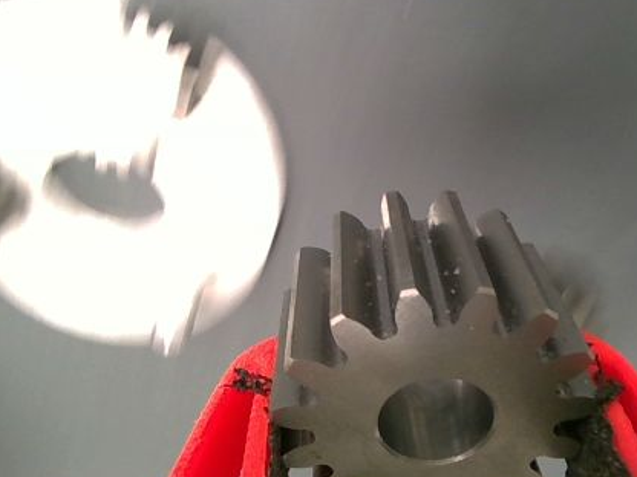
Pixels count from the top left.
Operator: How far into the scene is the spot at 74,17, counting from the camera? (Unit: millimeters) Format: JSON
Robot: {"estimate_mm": 204}
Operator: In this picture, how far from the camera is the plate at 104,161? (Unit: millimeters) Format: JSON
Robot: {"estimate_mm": 231}
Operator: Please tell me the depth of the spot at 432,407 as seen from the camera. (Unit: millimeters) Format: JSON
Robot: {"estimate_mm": 85}
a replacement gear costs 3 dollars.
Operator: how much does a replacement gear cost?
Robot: a replacement gear costs 3 dollars.
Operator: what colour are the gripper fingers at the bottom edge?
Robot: bright red
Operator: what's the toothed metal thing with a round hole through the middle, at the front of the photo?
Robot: a metal gear
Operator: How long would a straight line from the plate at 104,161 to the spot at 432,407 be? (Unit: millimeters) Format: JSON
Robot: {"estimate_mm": 184}
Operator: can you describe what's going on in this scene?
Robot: a gripper with red fingers is holding a metal gear close to the camera. behind it there's a blurry, very bright round plate with a hole in it, sitting on a plain grey surface.
